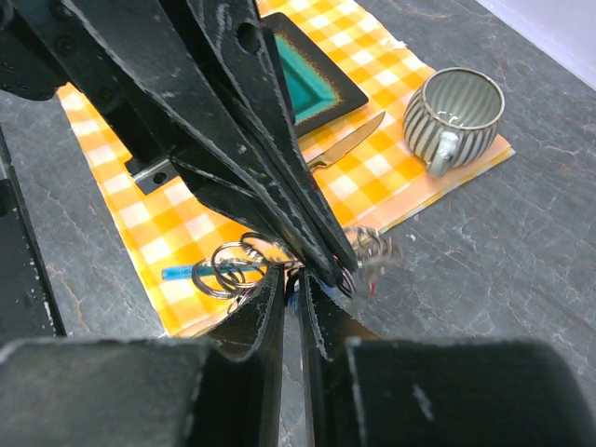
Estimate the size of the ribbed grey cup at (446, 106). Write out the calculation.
Physical size ≈ 10.1 cm
Opposite edges: (426, 79), (482, 155)
Apparent size = sqrt((482 - 426)^2 + (155 - 79)^2) = 94 px
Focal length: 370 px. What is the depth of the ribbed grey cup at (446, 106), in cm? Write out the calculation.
Depth = focal length * physical size / apparent size = 370 * 10.1 / 94 = 39.8 cm
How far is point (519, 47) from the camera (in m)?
0.52
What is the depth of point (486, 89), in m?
0.39
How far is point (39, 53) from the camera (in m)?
0.19
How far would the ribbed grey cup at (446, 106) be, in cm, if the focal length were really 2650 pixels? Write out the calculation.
Depth = focal length * physical size / apparent size = 2650 * 10.1 / 94 = 284.7 cm
